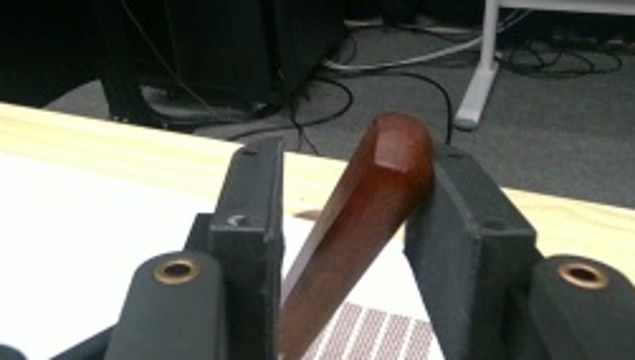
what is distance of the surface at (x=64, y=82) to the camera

Depth: 1535 mm.

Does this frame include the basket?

no

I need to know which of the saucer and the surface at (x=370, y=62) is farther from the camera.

I can't answer that: there isn't a saucer in the photo.

